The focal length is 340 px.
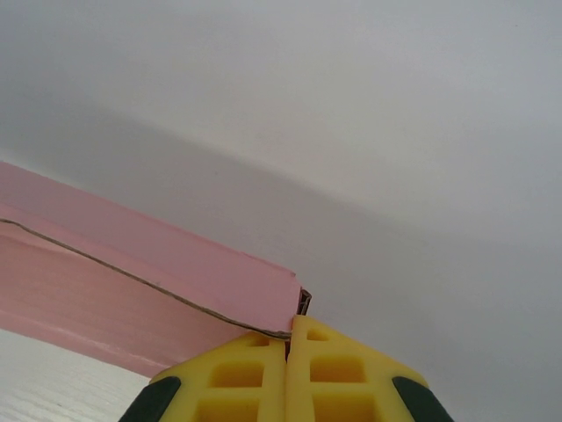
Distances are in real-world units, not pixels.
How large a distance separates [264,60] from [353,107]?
0.078m

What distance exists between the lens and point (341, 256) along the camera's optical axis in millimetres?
221

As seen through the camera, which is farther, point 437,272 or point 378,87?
point 378,87

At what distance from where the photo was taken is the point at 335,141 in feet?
0.807

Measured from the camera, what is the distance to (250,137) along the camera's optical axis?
24.5cm

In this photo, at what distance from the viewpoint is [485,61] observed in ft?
0.896

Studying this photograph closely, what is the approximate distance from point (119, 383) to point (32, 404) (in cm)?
4.8

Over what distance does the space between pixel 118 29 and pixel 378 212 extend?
9.69 inches

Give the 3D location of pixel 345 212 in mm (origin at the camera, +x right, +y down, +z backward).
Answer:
(42, 1, -230)

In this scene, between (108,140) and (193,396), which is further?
(108,140)

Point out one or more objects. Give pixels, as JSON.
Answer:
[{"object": "paper box", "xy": [105, 299]}]

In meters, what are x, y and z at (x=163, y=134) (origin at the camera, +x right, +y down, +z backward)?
(-0.085, -0.053, -0.243)

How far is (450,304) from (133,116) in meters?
0.251

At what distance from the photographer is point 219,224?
22.5 cm

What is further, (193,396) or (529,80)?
(529,80)

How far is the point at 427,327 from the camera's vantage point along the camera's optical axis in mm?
210

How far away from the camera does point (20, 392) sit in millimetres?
191

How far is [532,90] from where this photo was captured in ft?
0.874
